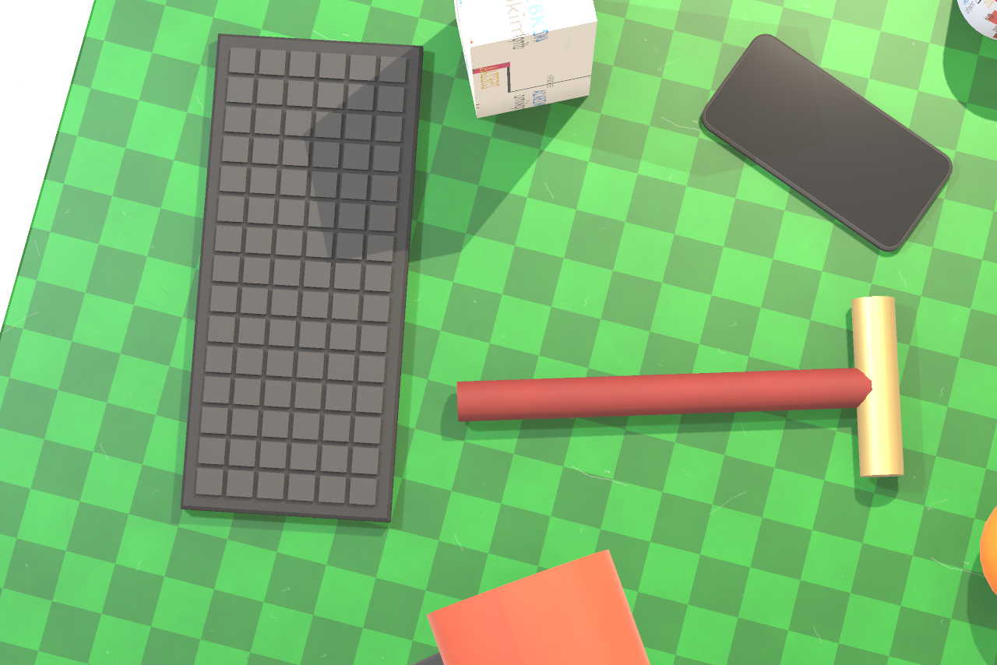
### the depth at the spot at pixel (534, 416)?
149 cm.

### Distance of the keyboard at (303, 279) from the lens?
151 cm.

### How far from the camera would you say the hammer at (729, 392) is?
149 cm.

